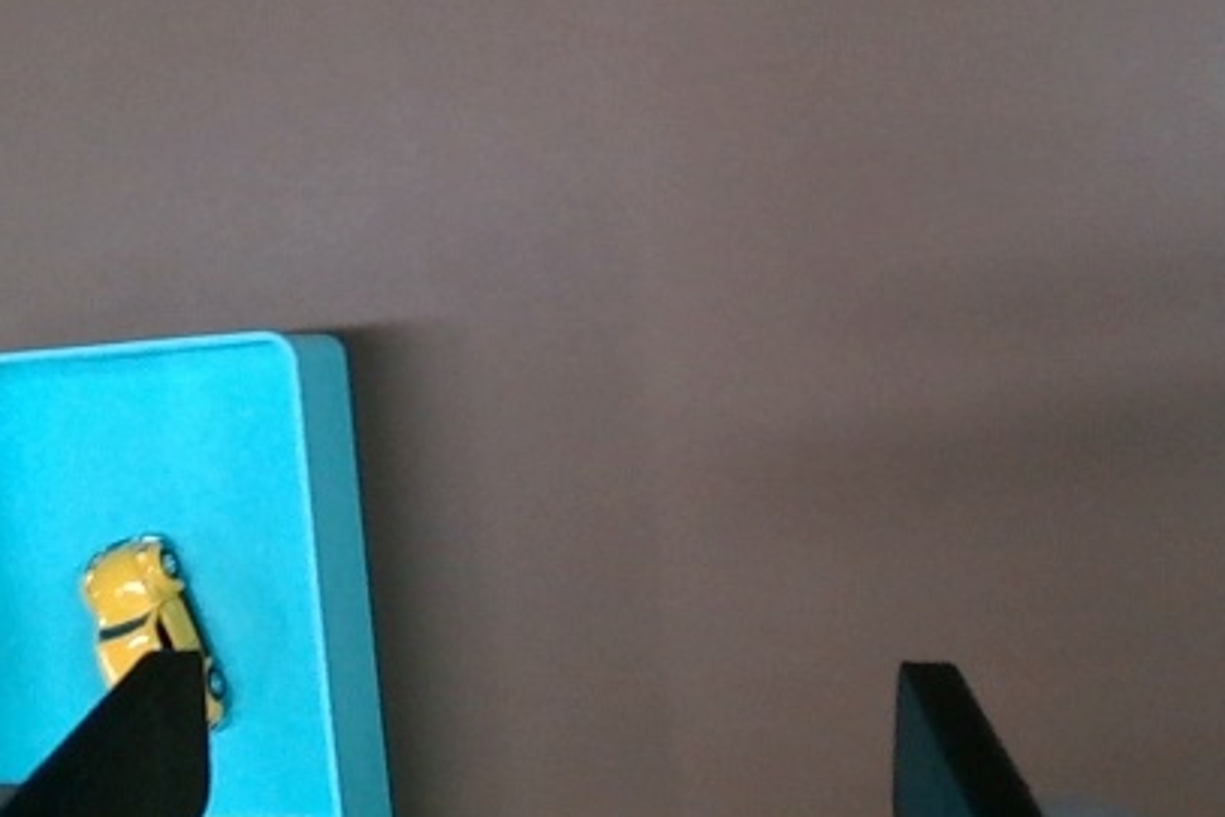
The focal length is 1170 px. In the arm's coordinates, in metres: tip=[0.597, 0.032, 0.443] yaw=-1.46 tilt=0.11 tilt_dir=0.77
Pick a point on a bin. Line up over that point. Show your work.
Bin: at (333, 577)
Where the gripper would land: (671, 407)
Gap right in the picture ≈ -0.160 m
Gap up in the picture ≈ -0.072 m
Picture right, in the arm's axes = (cos(yaw), sin(yaw)) = (cos(-1.46), sin(-1.46)) = (0.111, -0.994)
Picture up, in the arm's axes = (-sin(yaw), cos(yaw)) = (0.994, 0.111)
Move = gap right · picture right + gap up · picture up = -0.160 · (0.111, -0.994) + (-0.072) · (0.994, 0.111) = (-0.089, 0.151) m
Goal = tip + move = (0.597, 0.032) + (-0.089, 0.151) = (0.508, 0.183) m
Distance to move = √((-0.089)² + 0.151²) = 0.175 m
Lined up before moving (within 0.02 m)? 0.175 ≥ 0.02, so no
